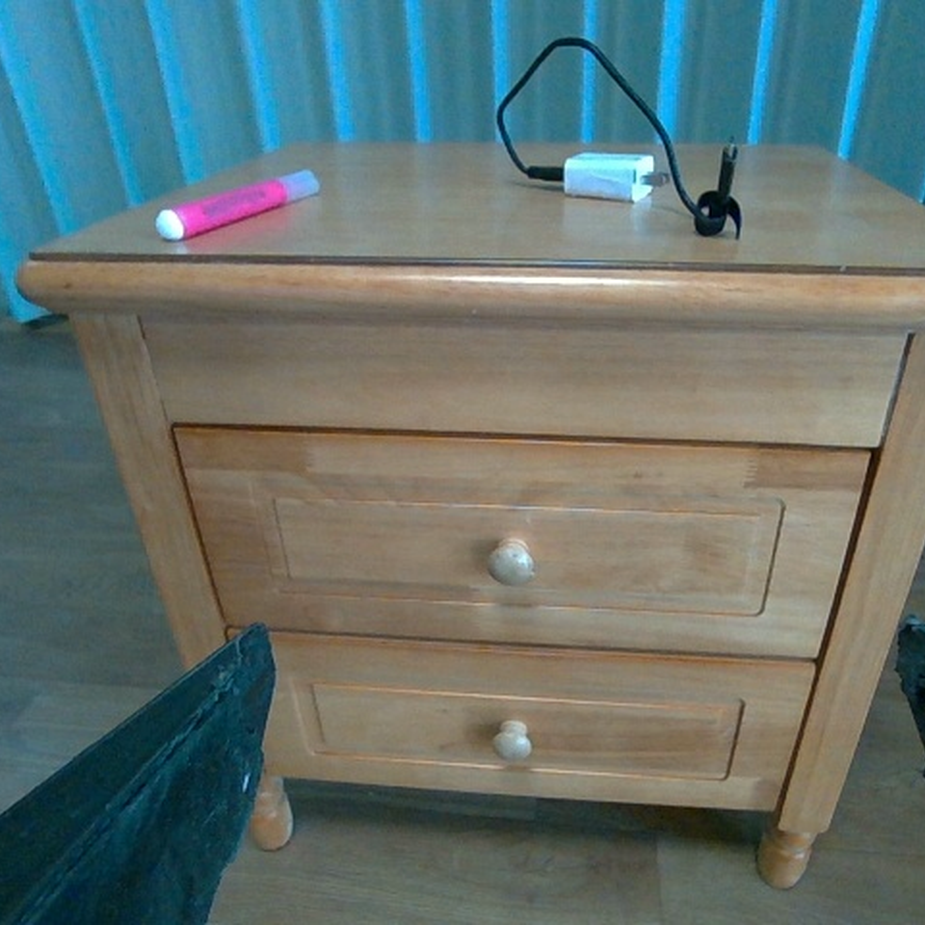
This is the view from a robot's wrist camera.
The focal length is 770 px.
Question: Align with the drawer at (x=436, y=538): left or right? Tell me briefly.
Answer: Measured against the claw, the drawer at (x=436, y=538) lies left.

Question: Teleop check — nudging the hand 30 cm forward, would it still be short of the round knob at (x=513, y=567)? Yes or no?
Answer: no

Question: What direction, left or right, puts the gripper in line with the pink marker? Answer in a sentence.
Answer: To reach the pink marker, the hand has to go left.

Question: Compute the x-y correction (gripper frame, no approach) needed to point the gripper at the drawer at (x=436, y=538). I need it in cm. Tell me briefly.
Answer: It's 5.0 cm left and 17.3 cm down.

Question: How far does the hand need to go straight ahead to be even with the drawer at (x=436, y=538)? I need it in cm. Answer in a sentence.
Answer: Ignoring sideways offset, the drawer at (x=436, y=538) is ahead of the fingertips along the gripper's pointing direction by 27.1 cm.

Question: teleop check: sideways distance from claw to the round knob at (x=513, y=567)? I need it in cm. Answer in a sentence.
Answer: To line the gripper up with the round knob at (x=513, y=567), it needs to move 0.8 cm left.

